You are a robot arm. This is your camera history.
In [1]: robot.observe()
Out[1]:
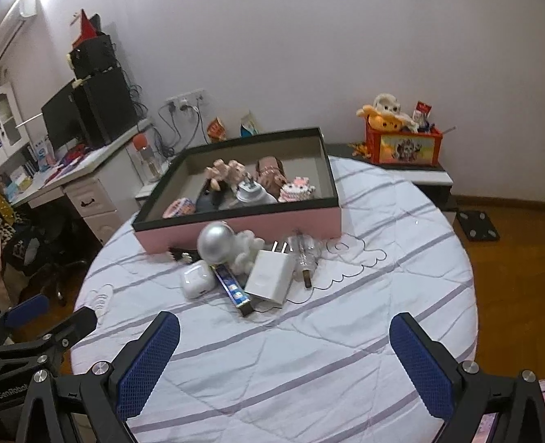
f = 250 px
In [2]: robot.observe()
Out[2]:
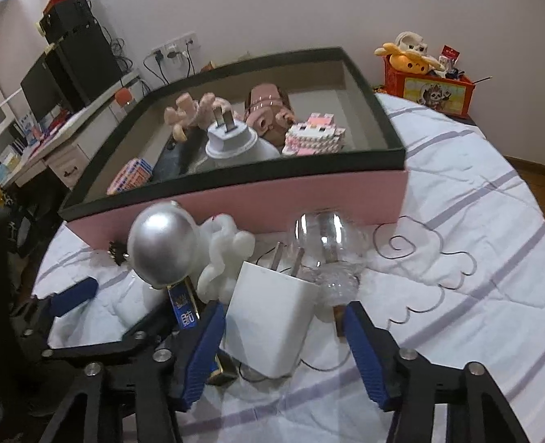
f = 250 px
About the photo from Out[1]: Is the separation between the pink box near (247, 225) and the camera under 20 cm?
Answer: nope
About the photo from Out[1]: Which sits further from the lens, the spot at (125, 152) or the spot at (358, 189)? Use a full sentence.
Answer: Of the spot at (358, 189) and the spot at (125, 152), the more distant from the viewpoint is the spot at (125, 152).
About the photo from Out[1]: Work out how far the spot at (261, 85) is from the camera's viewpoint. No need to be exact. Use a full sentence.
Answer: The distance from the camera to the spot at (261, 85) comes out to 109 cm.
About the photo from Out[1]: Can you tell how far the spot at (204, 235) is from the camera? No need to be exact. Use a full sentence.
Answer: Looking through the camera, the spot at (204, 235) is about 27 cm away.
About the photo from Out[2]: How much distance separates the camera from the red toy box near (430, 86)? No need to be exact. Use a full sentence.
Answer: The camera sees the red toy box near (430, 86) at a depth of 67 cm.
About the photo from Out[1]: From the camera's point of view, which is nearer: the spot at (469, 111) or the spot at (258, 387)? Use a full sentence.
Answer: Checking the spot at (469, 111) against the spot at (258, 387), the one with less depth is the spot at (258, 387).
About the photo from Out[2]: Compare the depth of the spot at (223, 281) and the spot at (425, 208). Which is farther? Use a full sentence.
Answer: Between the spot at (223, 281) and the spot at (425, 208), the more distant from the lens is the spot at (425, 208).
